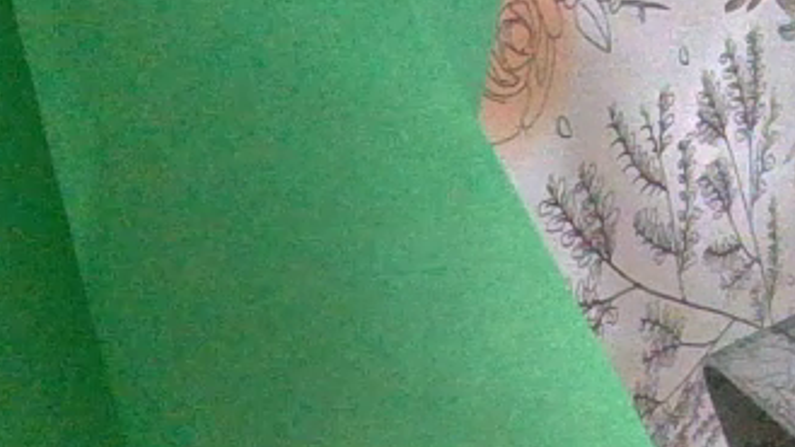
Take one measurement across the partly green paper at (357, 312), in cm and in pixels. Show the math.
True span ~ 4.5 cm
Opposite edges: (111, 374), (550, 265)
Apparent span = sqrt((550 - 111)**2 + (374 - 265)**2) = 452 px
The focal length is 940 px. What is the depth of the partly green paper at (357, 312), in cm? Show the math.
Depth = focal length * true span / apparent span = 940 * 4.5 / 452 = 9.4 cm
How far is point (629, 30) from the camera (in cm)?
14.7
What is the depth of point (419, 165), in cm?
8.8
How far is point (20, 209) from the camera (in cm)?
8.3
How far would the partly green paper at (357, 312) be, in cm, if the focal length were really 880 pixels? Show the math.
Depth = focal length * true span / apparent span = 880 * 4.5 / 452 = 8.8 cm
